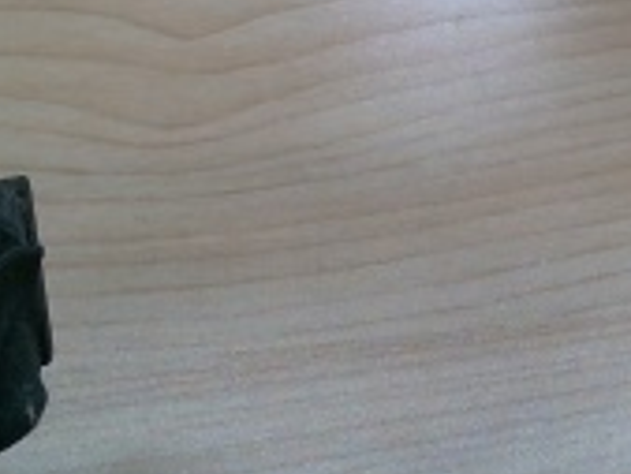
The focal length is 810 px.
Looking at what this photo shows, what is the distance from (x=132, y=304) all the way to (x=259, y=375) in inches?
0.91

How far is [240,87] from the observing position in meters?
0.15

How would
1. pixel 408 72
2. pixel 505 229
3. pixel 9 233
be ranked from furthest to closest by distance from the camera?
1. pixel 408 72
2. pixel 505 229
3. pixel 9 233

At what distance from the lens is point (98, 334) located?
0.406 feet

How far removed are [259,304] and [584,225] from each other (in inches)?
2.26

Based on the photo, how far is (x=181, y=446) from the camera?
11.4cm

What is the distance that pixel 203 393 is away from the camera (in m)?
0.12

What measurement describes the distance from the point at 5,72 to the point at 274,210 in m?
0.06

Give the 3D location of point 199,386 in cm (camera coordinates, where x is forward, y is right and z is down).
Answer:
(11.9, -1.7, 2.1)

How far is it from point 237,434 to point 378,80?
2.97 inches

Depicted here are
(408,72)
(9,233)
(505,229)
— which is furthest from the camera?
(408,72)

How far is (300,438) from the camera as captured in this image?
115 mm

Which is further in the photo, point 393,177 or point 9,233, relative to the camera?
point 393,177

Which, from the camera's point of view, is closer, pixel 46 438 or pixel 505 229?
pixel 46 438

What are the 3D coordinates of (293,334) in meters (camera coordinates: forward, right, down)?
(0.125, -0.003, 0.015)

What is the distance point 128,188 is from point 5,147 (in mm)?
24

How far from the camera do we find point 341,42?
163 mm

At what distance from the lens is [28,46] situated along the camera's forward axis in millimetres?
159

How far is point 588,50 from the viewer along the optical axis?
164 mm

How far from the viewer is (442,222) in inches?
5.41

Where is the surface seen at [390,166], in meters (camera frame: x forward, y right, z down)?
(0.144, 0.014, -0.013)

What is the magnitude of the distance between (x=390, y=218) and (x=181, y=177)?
0.121ft
